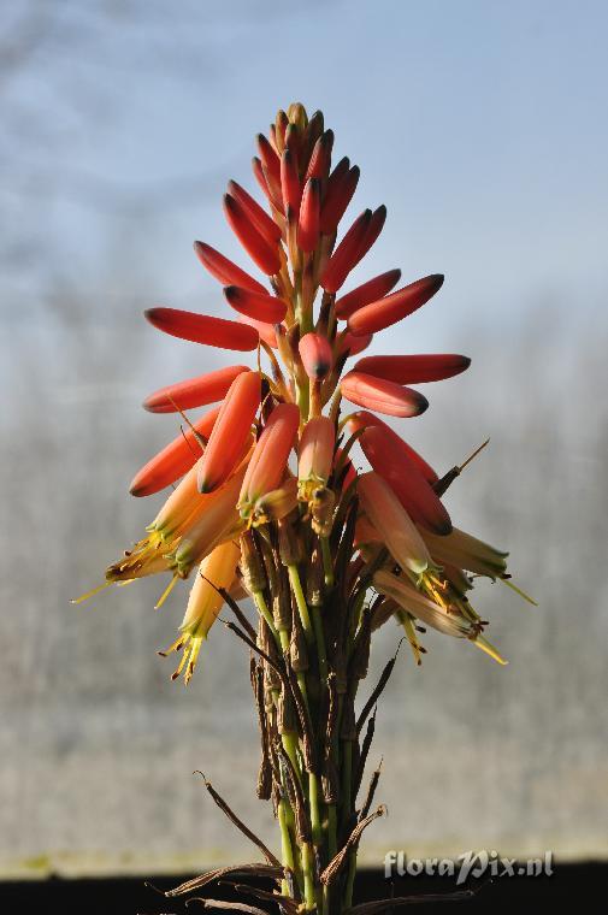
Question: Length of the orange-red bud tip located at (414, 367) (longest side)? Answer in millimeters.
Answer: 29 millimeters.

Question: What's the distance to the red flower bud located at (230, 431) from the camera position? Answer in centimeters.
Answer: 39.3 centimeters.

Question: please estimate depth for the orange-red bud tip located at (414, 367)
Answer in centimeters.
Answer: 41.0 centimeters.

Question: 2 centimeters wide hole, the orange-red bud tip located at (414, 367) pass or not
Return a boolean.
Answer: True

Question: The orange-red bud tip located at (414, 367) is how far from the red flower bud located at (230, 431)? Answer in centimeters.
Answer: 5.1 centimeters.

